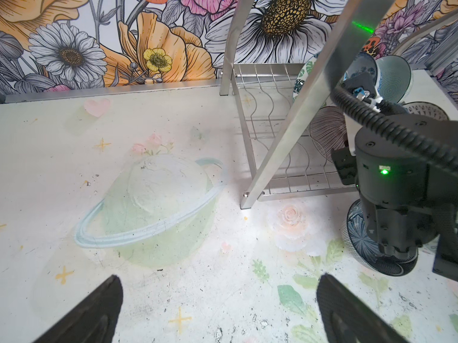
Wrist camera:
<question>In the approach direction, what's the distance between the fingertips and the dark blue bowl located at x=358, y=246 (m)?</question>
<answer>about 0.194 m</answer>
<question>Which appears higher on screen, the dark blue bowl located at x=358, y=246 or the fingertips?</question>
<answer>the dark blue bowl located at x=358, y=246</answer>
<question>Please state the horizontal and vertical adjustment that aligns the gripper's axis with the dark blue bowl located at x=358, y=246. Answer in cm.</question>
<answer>24.1 cm to the right / 17.4 cm down</answer>
